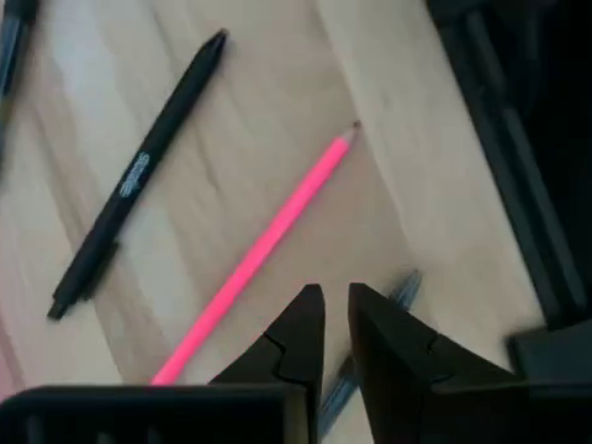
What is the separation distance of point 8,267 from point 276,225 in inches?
4.75

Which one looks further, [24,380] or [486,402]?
[24,380]

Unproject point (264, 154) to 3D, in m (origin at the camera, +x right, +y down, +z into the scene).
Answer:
(-0.013, -0.029, 0.171)

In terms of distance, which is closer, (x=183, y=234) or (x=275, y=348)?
(x=275, y=348)

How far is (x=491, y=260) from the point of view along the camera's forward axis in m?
0.169

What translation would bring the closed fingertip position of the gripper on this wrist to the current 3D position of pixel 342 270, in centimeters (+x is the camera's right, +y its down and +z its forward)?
(1.0, 0.1, 6.1)

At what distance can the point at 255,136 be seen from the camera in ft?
0.563

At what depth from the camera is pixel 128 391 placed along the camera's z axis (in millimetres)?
35

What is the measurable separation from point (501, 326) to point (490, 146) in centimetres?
7.7

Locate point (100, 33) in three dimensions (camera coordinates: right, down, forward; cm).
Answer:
(-8.6, -8.2, 17.4)

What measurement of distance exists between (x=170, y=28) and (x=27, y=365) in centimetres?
16.1

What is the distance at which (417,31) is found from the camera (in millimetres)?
169

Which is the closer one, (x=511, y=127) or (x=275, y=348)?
(x=275, y=348)

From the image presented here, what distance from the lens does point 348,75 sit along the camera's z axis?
17.0 centimetres

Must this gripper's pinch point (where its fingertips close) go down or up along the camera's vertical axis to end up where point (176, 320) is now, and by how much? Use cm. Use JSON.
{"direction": "down", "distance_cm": 2.2}

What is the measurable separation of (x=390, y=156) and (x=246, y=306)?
89mm

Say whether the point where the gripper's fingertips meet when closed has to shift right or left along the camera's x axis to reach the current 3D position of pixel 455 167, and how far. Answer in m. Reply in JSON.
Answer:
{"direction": "right", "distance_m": 0.058}

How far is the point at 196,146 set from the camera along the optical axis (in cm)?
17.2

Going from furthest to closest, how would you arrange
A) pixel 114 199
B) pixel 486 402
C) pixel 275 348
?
pixel 114 199 → pixel 275 348 → pixel 486 402

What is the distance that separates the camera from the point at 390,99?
17.0cm

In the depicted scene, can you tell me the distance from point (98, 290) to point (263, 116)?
0.104m

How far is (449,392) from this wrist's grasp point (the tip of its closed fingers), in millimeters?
58

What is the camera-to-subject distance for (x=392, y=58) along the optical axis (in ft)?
0.557

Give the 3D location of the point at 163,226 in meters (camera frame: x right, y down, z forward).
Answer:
(-0.057, 0.002, 0.172)

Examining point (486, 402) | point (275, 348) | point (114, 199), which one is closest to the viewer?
point (486, 402)

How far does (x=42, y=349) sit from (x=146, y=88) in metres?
0.124

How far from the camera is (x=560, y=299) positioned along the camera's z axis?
166 mm
